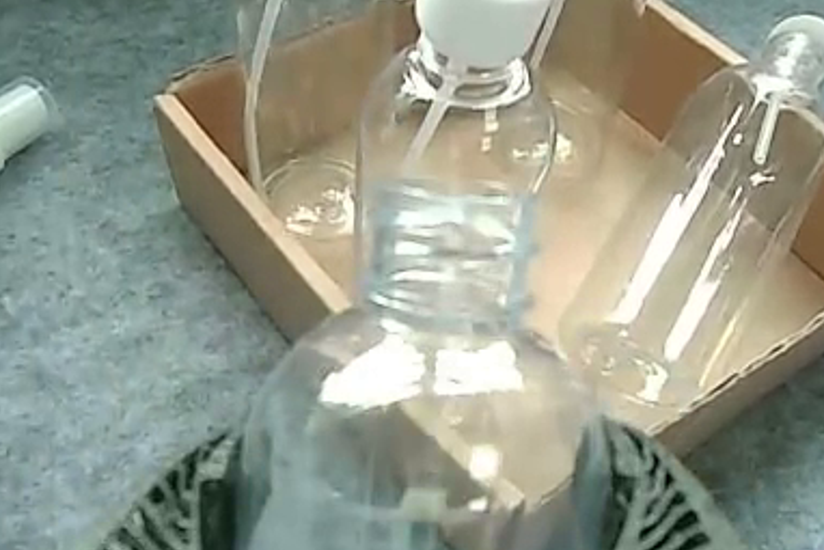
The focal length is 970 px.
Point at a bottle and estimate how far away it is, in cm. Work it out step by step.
Position in the image: (654, 315)
Endpoints: (648, 176), (784, 254)
Span in the image = sqrt((784 - 648)^2 + (254 - 176)^2) = 157 px
True span ≈ 4.2 cm
Distance = focal length * true span / span in the image = 970 * 4.2 / 157 = 25.9 cm
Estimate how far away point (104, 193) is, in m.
0.297
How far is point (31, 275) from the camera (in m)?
0.274
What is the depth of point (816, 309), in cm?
28.5
